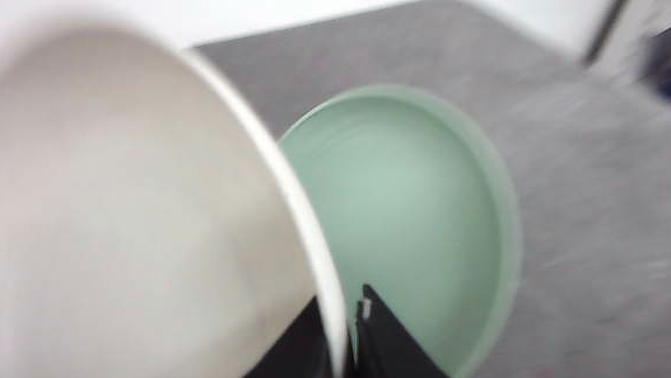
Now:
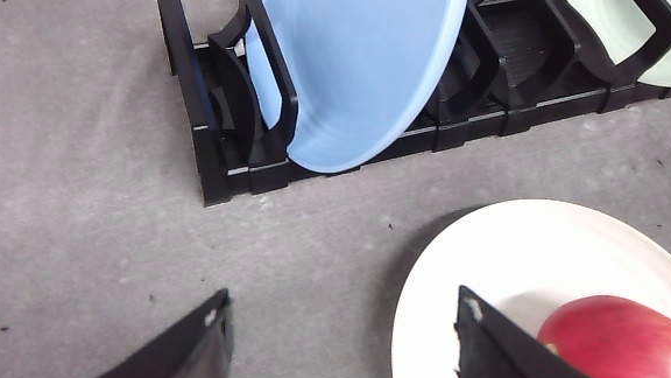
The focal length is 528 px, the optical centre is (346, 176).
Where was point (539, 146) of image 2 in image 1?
out of view
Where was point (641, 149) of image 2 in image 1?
out of view
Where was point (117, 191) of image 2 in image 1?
out of view
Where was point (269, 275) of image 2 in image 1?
out of view
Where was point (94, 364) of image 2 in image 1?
out of view
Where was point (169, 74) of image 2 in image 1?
out of view
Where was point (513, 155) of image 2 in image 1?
out of view
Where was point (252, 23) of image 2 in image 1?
out of view
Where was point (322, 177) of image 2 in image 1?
out of view
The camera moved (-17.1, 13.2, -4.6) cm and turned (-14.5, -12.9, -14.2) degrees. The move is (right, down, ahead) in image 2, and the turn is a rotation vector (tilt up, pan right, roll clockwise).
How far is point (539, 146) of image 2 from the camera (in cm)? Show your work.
Same point in image 1: out of view, so can't triangulate
Estimated depth ≈ 39.3 cm
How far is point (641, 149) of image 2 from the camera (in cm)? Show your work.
Same point in image 1: out of view, so can't triangulate
Estimated depth ≈ 40.4 cm
